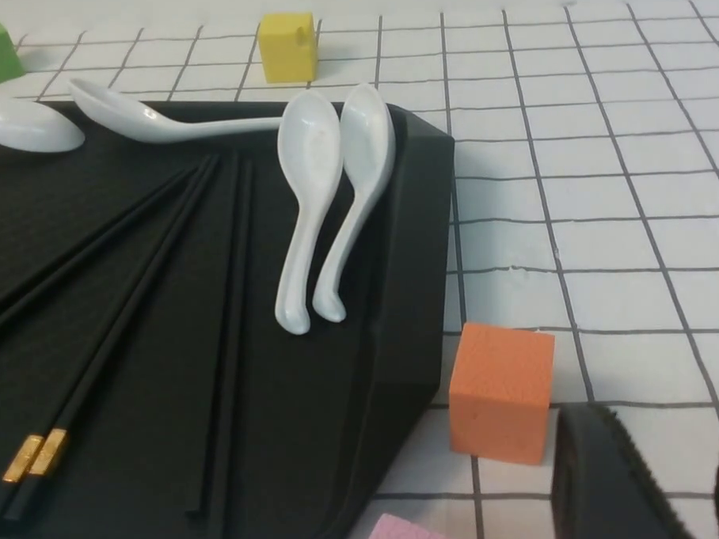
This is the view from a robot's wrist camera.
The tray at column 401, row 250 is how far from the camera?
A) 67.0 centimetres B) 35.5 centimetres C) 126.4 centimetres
B)
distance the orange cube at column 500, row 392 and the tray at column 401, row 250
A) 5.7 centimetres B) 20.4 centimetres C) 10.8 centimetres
C)
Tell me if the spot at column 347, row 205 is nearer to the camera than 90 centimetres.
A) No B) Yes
B)
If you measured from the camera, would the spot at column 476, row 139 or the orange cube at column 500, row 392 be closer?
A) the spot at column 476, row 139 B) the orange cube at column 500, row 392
B)
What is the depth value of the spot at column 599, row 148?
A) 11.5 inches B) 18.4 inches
B)
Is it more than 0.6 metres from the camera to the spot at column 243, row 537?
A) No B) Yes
A)
